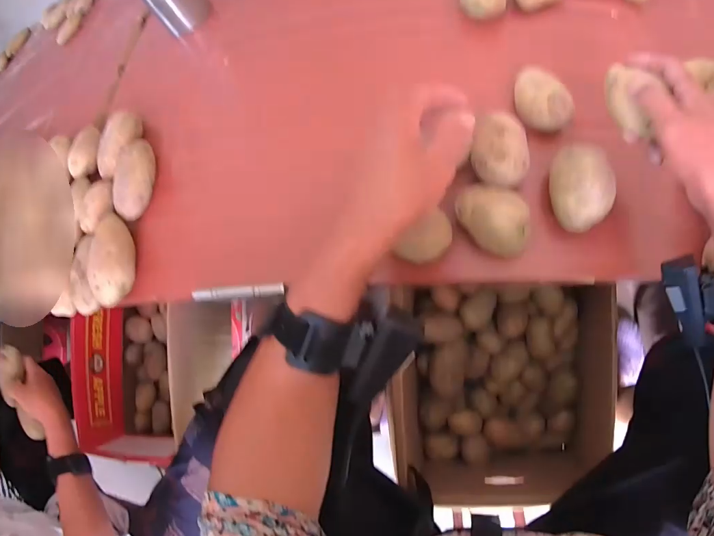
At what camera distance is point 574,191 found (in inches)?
12.02

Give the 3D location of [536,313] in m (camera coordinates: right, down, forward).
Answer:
(0.258, 0.064, 0.567)

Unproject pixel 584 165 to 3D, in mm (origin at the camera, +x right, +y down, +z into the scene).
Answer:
(178, -89, 300)

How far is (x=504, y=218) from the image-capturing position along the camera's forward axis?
1.031ft

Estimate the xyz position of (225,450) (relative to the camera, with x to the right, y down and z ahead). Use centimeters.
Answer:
(-10.0, 12.1, 26.8)

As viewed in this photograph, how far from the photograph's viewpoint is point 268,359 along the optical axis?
0.261m

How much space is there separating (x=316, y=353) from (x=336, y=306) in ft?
0.103

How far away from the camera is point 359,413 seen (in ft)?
0.988

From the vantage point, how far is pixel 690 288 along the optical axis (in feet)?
0.767

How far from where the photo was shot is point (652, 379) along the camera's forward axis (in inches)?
14.06

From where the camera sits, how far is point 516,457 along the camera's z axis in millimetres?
588

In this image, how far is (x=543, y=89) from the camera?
13.10 inches

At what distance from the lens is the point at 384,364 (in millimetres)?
279
